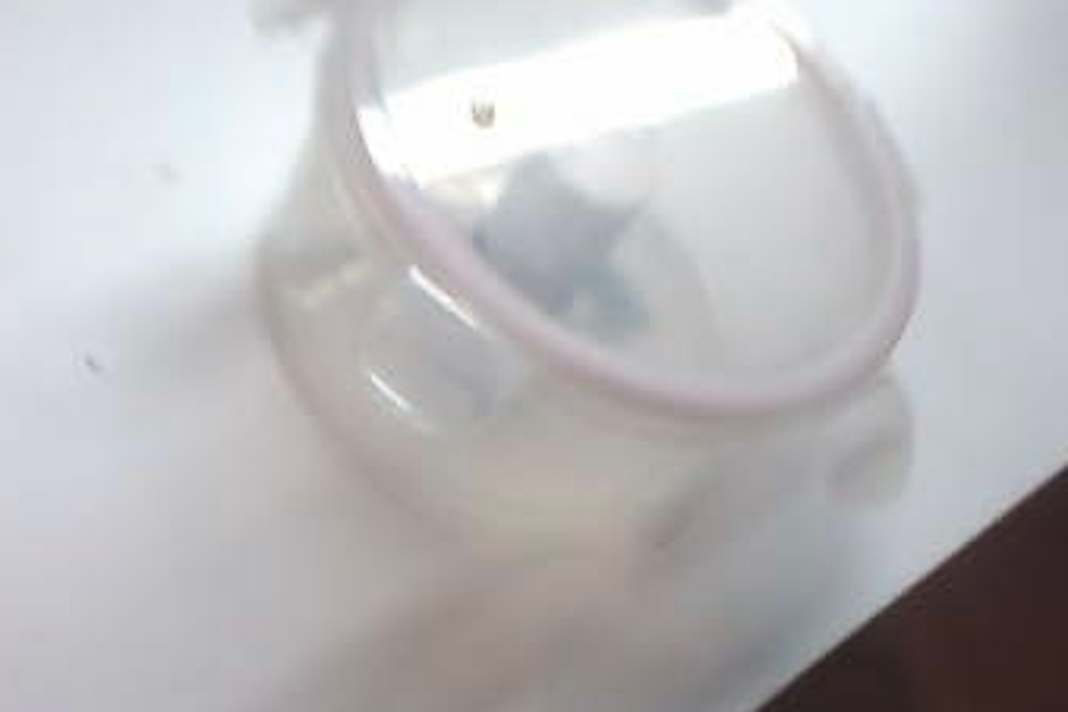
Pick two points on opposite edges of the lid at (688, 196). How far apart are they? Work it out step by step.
True size ≈ 15.4 cm
Edge pixels: (345, 13), (909, 314)
Size in pixels = √((909 − 345)² + (314 − 13)²) = 639 px
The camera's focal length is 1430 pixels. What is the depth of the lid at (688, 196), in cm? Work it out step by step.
Distance from the camera = focal length × true size ÷ size in pixels = 1430 × 15.4 ÷ 639 = 34.5 cm
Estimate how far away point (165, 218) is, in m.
0.37
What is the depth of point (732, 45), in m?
0.40
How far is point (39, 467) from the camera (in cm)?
31.5
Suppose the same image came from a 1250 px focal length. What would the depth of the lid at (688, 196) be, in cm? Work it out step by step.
Distance from the camera = focal length × true size ÷ size in pixels = 1250 × 15.4 ÷ 639 = 30.1 cm
